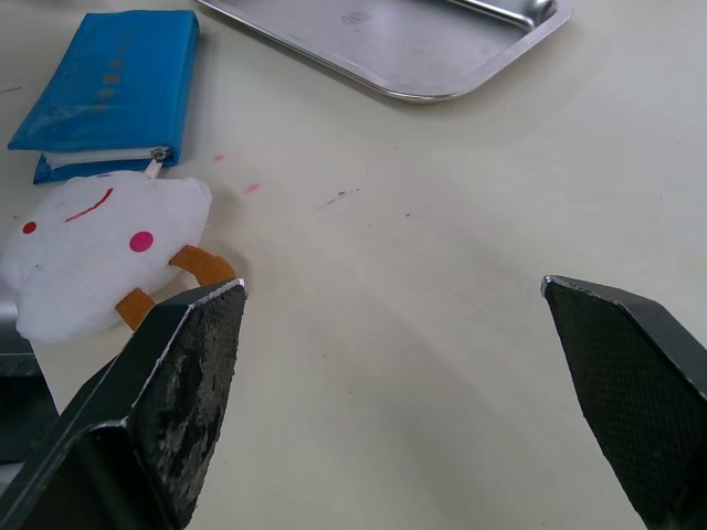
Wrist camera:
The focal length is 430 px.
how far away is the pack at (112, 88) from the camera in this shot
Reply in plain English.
It's roughly 272 millimeters from the lens.

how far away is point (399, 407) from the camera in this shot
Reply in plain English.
It's roughly 164 millimeters from the lens.

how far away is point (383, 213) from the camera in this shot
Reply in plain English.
It's roughly 226 millimeters from the lens.

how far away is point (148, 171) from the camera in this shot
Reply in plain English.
It's roughly 241 millimeters from the lens.

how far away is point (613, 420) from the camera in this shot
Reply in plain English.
It's roughly 75 millimeters from the lens.

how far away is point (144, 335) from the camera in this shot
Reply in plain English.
It's roughly 67 millimeters from the lens.

